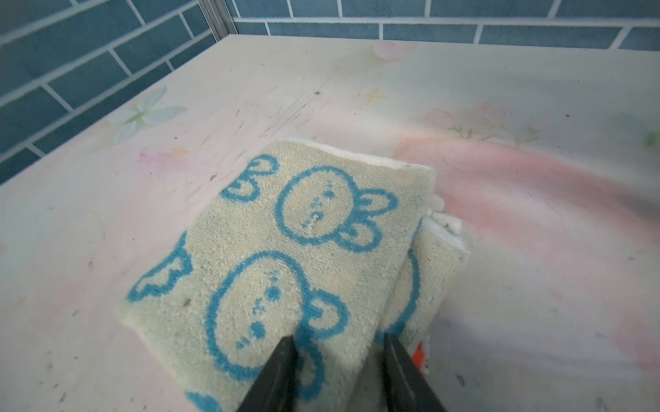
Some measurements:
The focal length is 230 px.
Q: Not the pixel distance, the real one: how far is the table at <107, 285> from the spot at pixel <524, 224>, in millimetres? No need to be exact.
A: I get 265 millimeters.
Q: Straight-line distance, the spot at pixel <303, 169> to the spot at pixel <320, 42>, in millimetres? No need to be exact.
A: They're about 284 millimeters apart.
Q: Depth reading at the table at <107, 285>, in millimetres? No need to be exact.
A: That's 155 millimeters.
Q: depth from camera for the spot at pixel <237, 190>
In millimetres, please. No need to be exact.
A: It's about 149 millimeters away.
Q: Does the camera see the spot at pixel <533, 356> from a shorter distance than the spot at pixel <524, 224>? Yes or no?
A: Yes
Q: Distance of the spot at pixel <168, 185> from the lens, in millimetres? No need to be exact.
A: 206 millimeters from the camera.
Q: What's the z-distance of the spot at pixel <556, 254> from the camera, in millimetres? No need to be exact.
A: Around 121 millimeters.
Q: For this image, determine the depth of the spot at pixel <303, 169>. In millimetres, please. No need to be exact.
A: Close to 152 millimeters.
